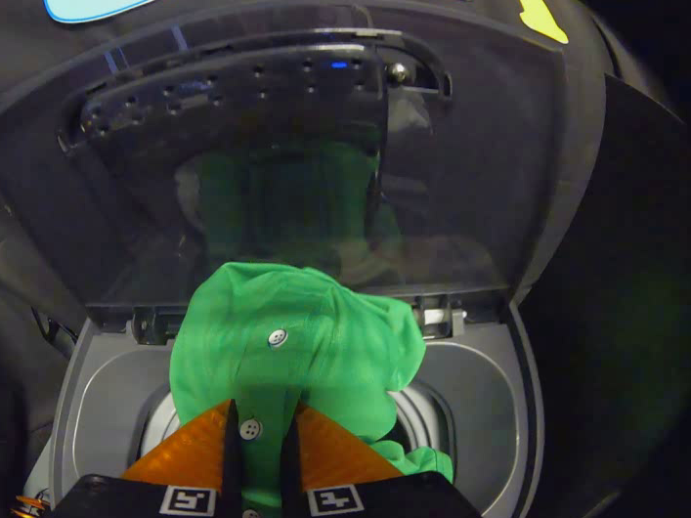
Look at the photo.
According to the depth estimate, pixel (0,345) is 443 mm from the camera.
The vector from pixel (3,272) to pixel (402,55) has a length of 918 mm.
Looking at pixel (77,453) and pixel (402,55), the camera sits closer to pixel (402,55).
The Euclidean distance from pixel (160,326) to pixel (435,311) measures 220 mm.
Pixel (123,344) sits 238 mm from the camera.
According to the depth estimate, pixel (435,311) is 209 mm from the camera.
